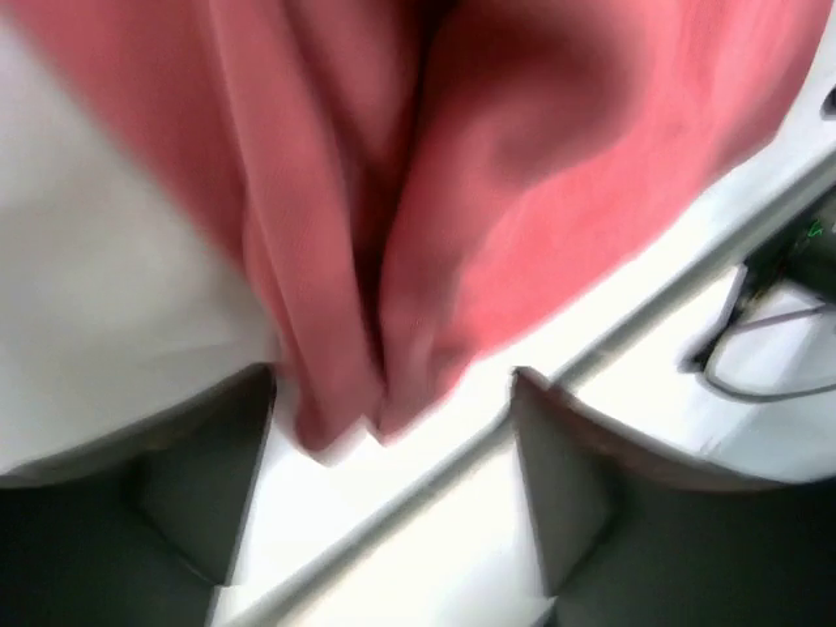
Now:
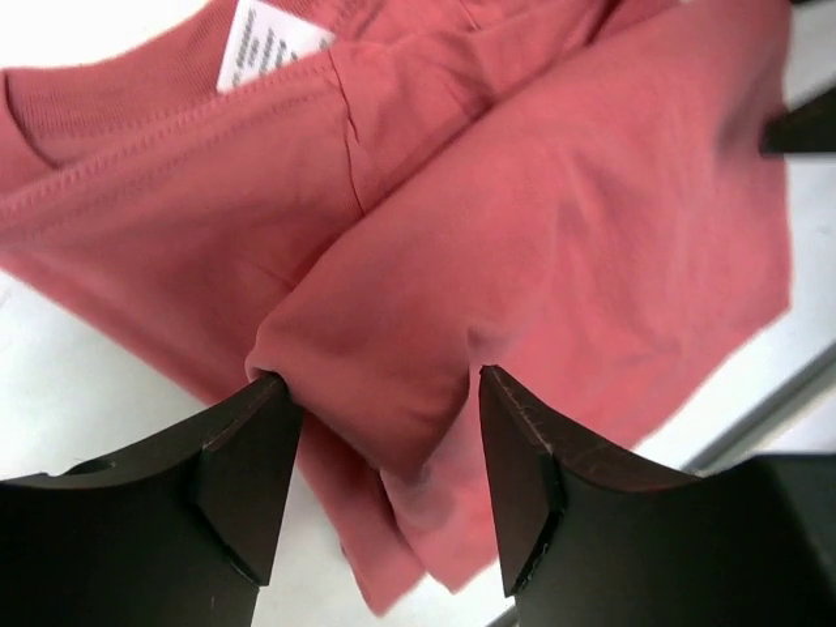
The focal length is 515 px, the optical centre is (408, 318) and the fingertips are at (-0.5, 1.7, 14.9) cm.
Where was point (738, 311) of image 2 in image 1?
[738, 125]
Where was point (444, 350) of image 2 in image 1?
out of view
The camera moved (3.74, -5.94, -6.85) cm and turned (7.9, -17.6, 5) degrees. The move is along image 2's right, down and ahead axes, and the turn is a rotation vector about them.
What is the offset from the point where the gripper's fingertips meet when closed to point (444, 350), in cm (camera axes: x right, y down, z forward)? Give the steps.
Same point in image 1: out of view, so can't triangulate
Estimated depth ≈ 15.3 cm
Right of the camera = (x - centre x) × depth / focal length = (444 - 408) × 15.3 / 515 = 1.1 cm
Down from the camera = (y - centre y) × depth / focal length = (350 - 318) × 15.3 / 515 = 1.0 cm
From the fingertips = (right, down, depth) - fingertips = (1.1, 1.0, 15.3) - (-0.5, 1.7, 14.9) = (1.6, -0.7, 0.4) cm
Between the fingers? maybe
